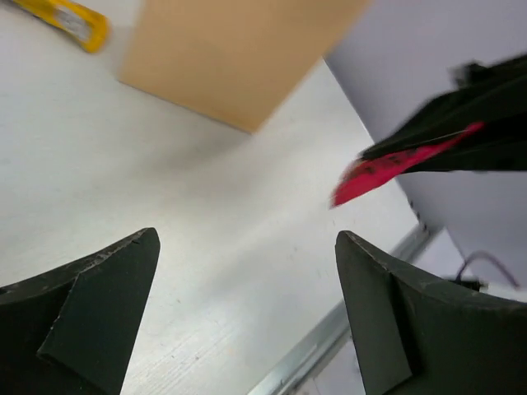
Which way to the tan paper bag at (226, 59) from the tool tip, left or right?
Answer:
Left
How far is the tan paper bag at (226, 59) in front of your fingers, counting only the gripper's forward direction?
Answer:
About 27.6 cm
